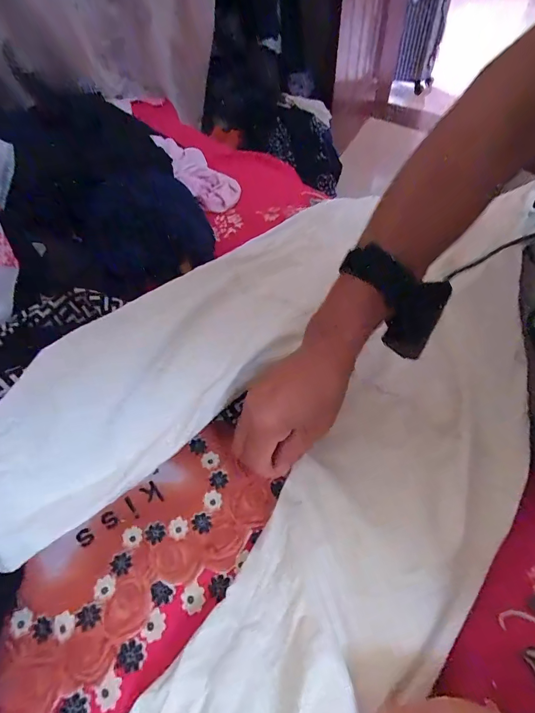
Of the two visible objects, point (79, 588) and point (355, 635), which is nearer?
point (355, 635)

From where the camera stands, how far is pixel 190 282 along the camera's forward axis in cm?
44.8

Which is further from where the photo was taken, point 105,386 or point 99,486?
point 105,386

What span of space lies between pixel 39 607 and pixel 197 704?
149mm

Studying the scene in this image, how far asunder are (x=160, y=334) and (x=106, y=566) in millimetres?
215

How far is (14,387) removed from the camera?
13.23 inches

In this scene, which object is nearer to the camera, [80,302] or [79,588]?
[79,588]

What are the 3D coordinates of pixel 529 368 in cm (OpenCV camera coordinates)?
(25.8, 1.2, 36.6)

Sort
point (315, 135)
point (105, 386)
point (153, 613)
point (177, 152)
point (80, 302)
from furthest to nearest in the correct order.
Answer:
point (315, 135) > point (177, 152) > point (80, 302) > point (105, 386) > point (153, 613)

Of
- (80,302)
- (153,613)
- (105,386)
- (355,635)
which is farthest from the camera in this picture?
(80,302)

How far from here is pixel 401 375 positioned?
391 mm

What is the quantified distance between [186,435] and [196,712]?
0.615 feet

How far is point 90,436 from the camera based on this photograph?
1.058ft

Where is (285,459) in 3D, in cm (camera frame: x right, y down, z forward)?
(1.6, 9.1, 32.5)

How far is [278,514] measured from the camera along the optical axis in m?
0.319

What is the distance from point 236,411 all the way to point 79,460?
14.6cm

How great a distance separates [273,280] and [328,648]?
375 mm

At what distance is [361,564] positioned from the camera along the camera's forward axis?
0.939 ft

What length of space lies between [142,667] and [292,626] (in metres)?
0.113

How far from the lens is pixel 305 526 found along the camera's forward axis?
30.9 centimetres

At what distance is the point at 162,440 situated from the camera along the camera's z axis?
13.14 inches

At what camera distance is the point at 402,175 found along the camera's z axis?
0.292 meters

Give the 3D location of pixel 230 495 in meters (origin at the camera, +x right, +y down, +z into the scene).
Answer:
(-0.035, 0.131, 0.348)
